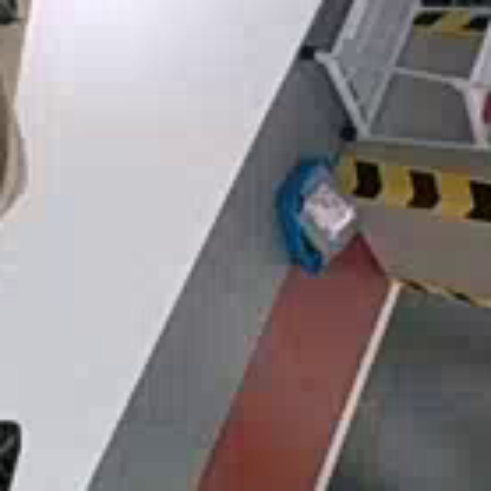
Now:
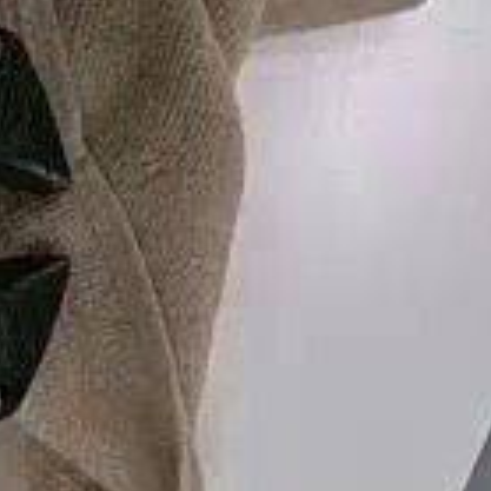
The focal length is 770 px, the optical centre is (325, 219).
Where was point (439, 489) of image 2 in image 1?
[195, 219]
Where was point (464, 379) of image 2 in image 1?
[214, 137]
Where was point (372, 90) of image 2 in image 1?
out of view
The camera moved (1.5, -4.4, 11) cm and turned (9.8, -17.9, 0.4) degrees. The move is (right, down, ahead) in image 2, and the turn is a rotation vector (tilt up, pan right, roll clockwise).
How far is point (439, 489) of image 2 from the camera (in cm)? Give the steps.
In image 1: (195, 219)
Lens distortion: small
Corrected for the turn = (195, 219) rotated by (-9.8, 17.9, -0.4) degrees = (439, 353)
Shift in y = 353 - 489 = -136 px
Pixels from centre = 353 - 219 = 134 px
Depth = (focal length * move down - pixels from centre * move ahead) / shift = (770 * (-4.4) - 134 * 11) / (-136) = (-3388 - 1474) / (-136) = -4862 / (-136) = 35.8 cm
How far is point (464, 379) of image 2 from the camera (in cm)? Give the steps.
In image 1: (214, 137)
Lens distortion: small
Corrected for the turn = (214, 137) rotated by (-9.8, 17.9, -0.4) degrees = (457, 270)
Shift in y = 270 - 379 = -109 px
Pixels from centre = 270 - 219 = 51 px
Depth = (focal length * move down - pixels from centre * move ahead) / shift = (770 * (-4.4) - 51 * 11) / (-109) = (-3388 - 561) / (-109) = -3949 / (-109) = 36.2 cm
